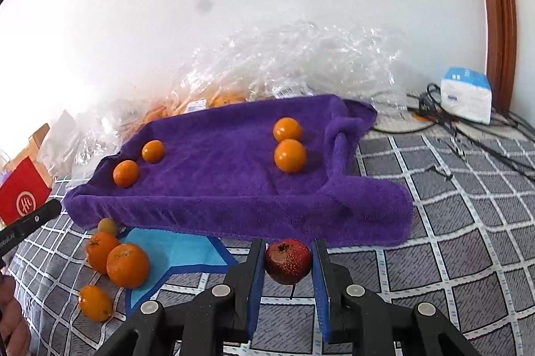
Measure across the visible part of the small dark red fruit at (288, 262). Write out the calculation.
Actual span: about 2.3 cm
Edge pixels: (288, 239), (288, 285)
Span in pixels = 285 - 239 = 46 px
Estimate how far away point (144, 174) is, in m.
0.284
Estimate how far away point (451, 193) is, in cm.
16.7
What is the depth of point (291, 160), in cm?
21.8
